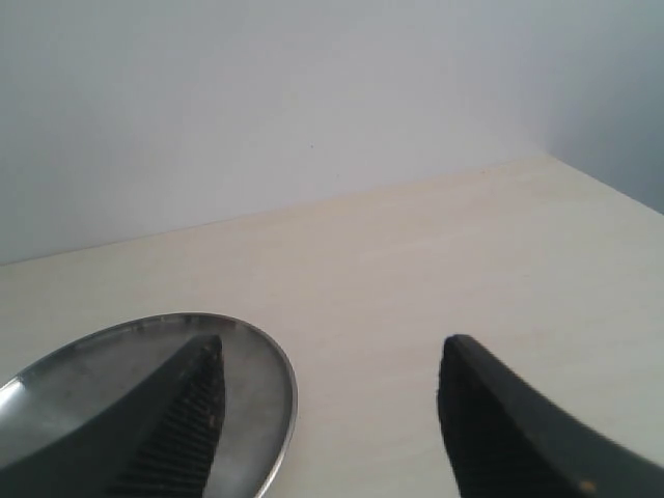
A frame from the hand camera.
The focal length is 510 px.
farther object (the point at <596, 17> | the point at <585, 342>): the point at <596, 17>
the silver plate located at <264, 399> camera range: 39.1 centimeters
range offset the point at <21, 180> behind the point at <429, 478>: 32.5 centimeters
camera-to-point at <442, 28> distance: 63.7 centimeters
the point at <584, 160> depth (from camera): 78.0 centimeters
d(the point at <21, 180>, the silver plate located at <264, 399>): 46.3 centimeters
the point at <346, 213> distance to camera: 68.1 centimeters
